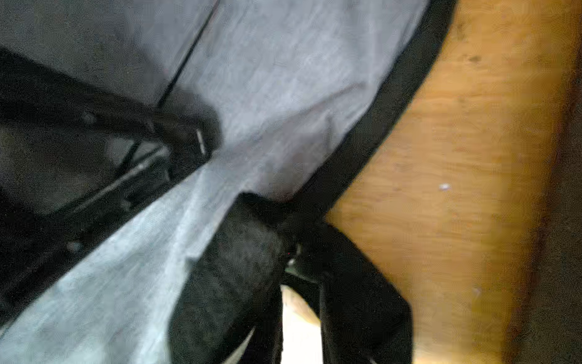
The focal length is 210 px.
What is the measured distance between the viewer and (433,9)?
0.278 ft

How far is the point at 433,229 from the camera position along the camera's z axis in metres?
0.092

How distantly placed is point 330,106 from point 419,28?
4.5cm

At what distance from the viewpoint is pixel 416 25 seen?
0.267ft

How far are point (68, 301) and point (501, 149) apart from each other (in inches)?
8.13

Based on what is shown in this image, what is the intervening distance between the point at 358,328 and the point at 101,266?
120mm

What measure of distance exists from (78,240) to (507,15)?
0.173 metres

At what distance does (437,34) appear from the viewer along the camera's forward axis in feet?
0.278

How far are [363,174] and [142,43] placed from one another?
119mm

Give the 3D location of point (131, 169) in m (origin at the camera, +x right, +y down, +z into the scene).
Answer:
(-0.053, -0.004, 0.069)

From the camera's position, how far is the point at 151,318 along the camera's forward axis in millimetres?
96

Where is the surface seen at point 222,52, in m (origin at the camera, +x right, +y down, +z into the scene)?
(-0.030, -0.054, 0.093)

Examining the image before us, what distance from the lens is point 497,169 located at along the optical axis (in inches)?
3.40

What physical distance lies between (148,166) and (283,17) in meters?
0.076

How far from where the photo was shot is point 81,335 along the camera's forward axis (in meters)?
0.101

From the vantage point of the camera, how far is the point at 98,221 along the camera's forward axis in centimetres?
6.5

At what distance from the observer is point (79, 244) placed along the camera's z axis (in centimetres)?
6.1

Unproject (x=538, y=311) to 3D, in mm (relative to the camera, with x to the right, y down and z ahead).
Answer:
(98, 48, 82)
